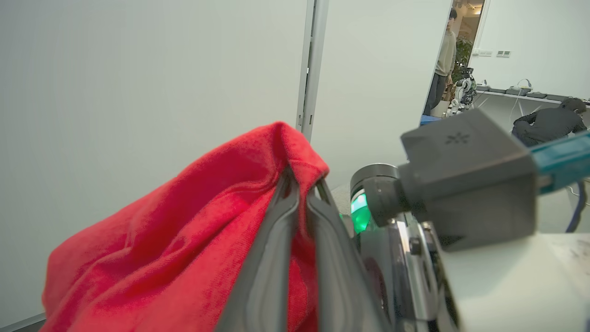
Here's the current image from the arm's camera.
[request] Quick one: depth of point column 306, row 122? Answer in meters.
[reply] About 0.81m
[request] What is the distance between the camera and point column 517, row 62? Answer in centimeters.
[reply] About 251cm
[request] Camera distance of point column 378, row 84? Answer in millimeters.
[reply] About 1003mm
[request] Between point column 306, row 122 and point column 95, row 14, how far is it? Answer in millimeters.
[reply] About 599mm
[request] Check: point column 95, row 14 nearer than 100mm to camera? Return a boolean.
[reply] False
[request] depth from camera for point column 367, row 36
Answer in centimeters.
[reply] About 85cm
